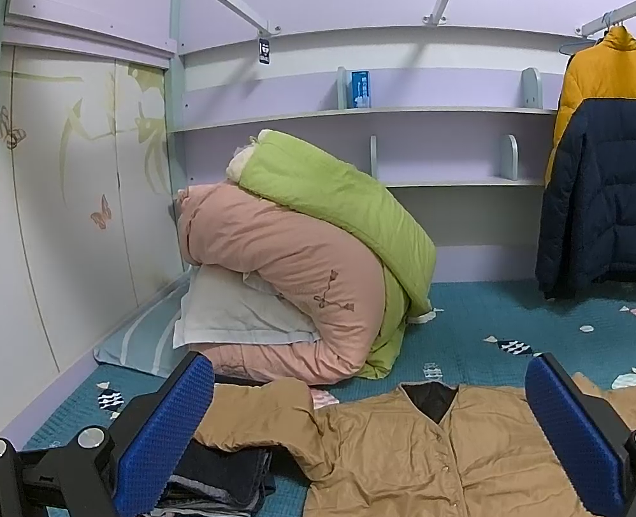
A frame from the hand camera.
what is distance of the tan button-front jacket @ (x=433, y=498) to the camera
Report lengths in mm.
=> 487 millimeters
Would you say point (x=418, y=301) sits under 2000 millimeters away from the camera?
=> yes
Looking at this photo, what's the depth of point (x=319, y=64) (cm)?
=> 120.8 centimeters
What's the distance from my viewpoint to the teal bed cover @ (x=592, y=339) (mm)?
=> 838 millimeters
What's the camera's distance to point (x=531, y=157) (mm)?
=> 1103 millimeters
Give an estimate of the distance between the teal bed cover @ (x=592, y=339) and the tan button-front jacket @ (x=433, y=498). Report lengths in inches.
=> 26.7 inches
